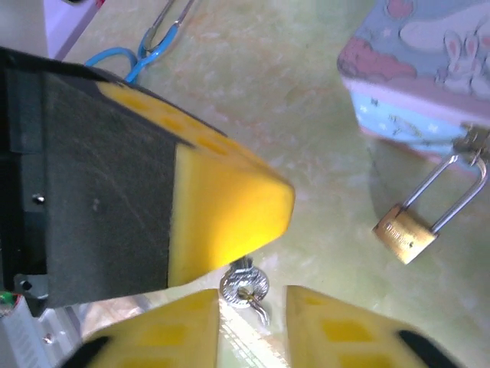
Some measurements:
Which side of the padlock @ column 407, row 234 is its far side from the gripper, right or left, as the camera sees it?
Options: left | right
right
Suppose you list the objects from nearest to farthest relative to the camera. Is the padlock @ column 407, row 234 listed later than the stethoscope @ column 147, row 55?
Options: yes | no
no
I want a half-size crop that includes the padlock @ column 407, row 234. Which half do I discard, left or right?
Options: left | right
left
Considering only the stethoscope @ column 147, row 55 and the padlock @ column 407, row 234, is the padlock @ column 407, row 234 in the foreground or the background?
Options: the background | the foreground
the foreground
